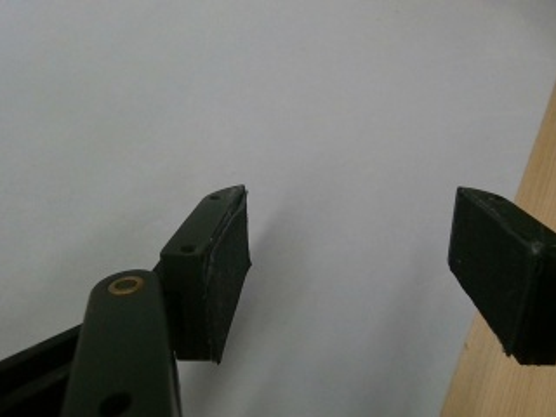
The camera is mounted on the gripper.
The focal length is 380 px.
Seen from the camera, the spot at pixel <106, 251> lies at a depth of 14 cm.
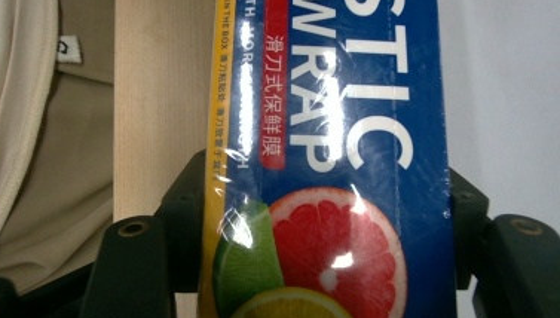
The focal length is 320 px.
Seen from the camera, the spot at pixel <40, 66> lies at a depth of 17 cm.
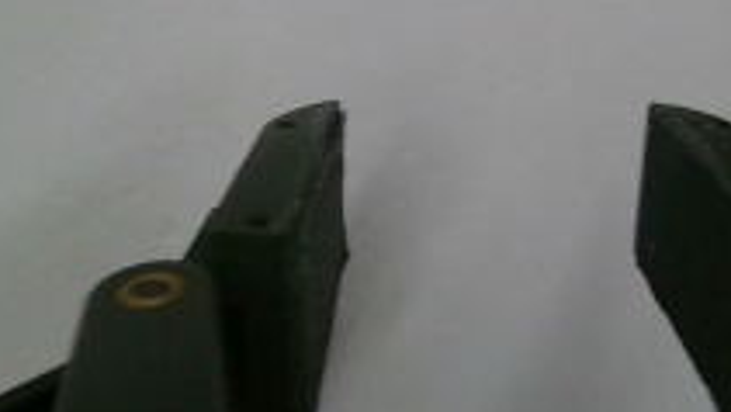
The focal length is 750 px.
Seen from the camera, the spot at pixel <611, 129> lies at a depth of 16 cm.
